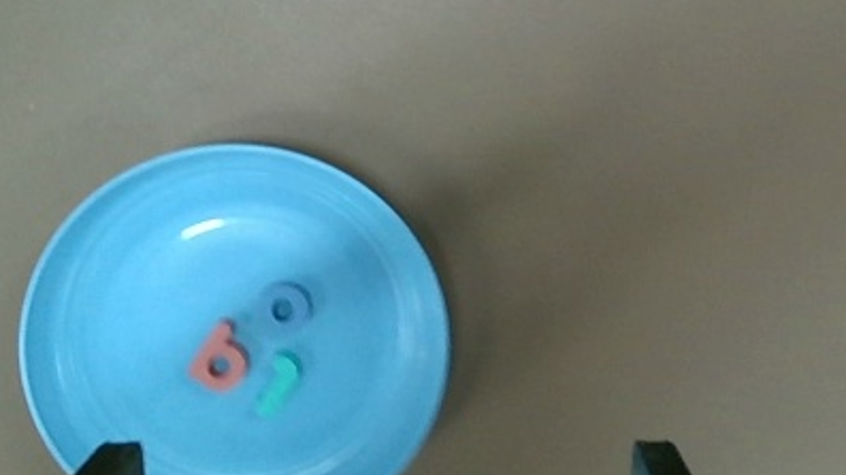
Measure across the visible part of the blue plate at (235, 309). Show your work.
Actual size ~ 19.7 cm
Edges: (65, 223), (407, 462)
Apparent size = sqrt((407 - 65)**2 + (462 - 223)**2) = 417 px
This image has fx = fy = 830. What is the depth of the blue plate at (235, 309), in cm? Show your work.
Distance from the camera = focal length * actual size / apparent size = 830 * 19.7 / 417 = 39.2 cm
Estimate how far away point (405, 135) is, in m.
0.407
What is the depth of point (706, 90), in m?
0.421
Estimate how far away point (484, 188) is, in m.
0.415
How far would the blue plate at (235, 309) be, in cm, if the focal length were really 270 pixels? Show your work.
Distance from the camera = focal length * actual size / apparent size = 270 * 19.7 / 417 = 12.8 cm
